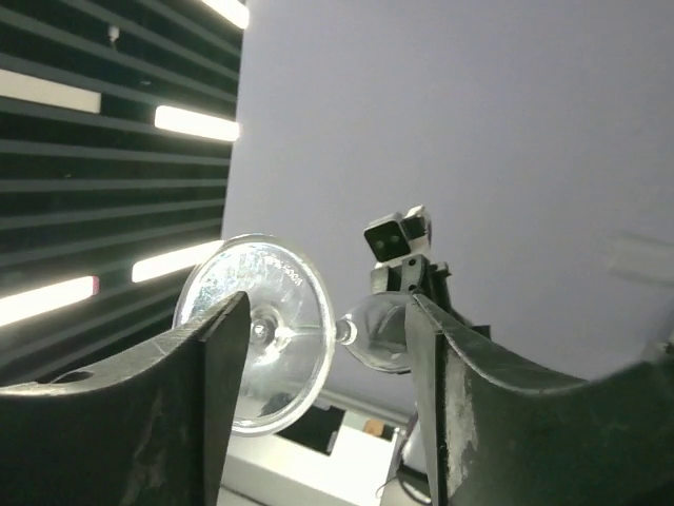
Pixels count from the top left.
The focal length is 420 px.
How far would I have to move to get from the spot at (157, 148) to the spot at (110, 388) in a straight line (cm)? Close to 263.9 cm.
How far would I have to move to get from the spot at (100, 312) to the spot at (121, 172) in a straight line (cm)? Close to 77.9 cm.
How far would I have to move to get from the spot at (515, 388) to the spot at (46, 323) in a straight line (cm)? Close to 239.4 cm.
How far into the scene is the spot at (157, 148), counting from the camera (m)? The camera is 2.396 m from the spot at (157, 148).
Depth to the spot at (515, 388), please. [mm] Depth: 64 mm.
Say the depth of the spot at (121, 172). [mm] Somewhere near 2179 mm.
